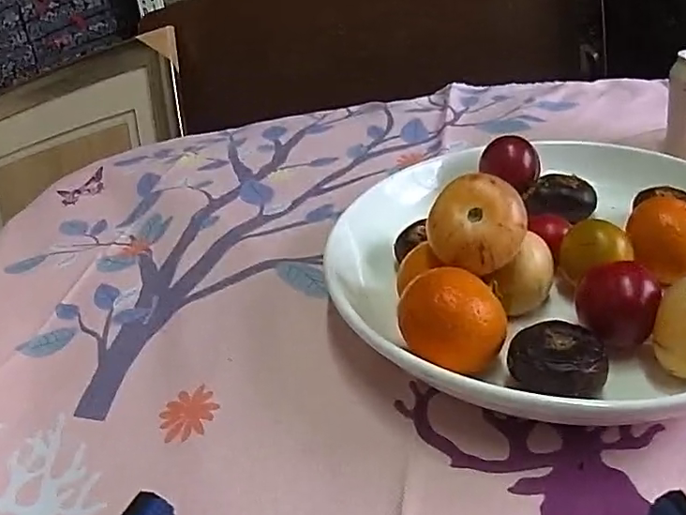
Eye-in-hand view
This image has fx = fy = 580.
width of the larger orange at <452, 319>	0.044 m
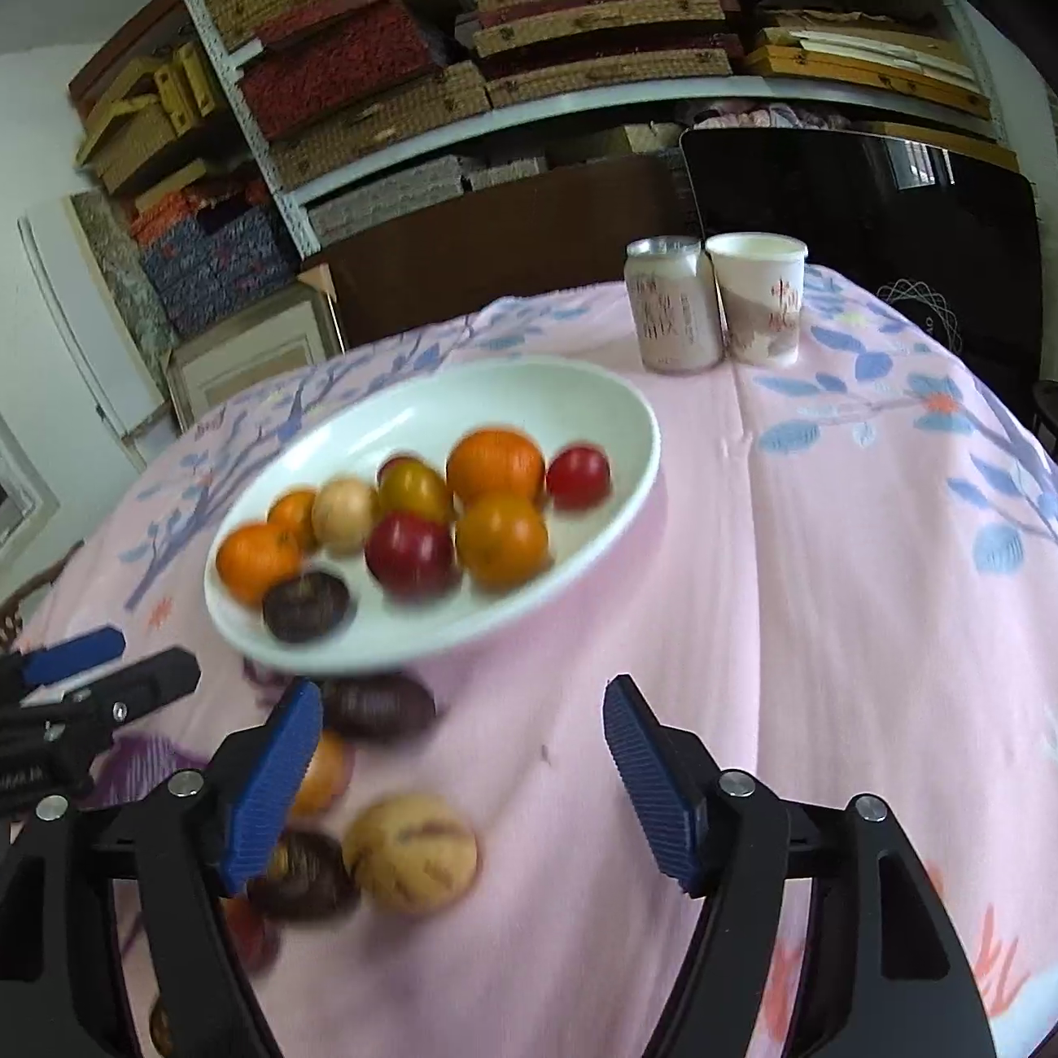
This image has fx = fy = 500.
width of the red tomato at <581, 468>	0.029 m
